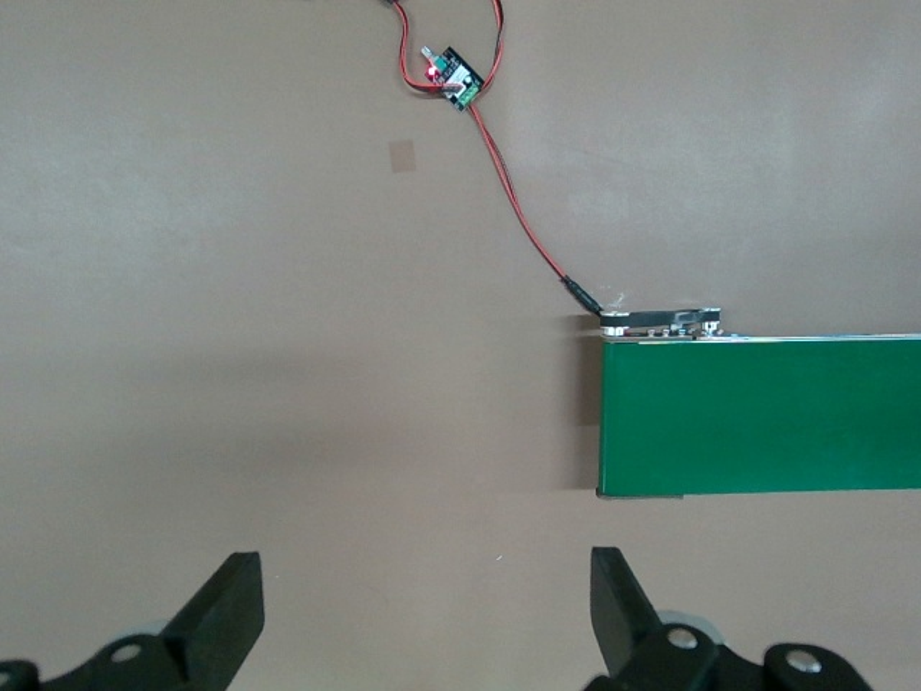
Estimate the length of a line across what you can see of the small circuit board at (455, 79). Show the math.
Actual size: about 6.5 cm
Endpoints: (426, 48), (473, 98)
Size in the image = sqrt((473 - 426)^2 + (98 - 48)^2) = 69 px
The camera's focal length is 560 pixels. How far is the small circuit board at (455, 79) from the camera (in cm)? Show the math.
Depth = focal length * actual size / size in the image = 560 * 6.5 / 69 = 52.8 cm
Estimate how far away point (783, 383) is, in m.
0.52
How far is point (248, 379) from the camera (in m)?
0.58
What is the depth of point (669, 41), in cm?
52.8
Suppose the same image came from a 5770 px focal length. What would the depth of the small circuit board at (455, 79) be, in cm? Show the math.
Depth = focal length * actual size / size in the image = 5770 * 6.5 / 69 = 543.6 cm
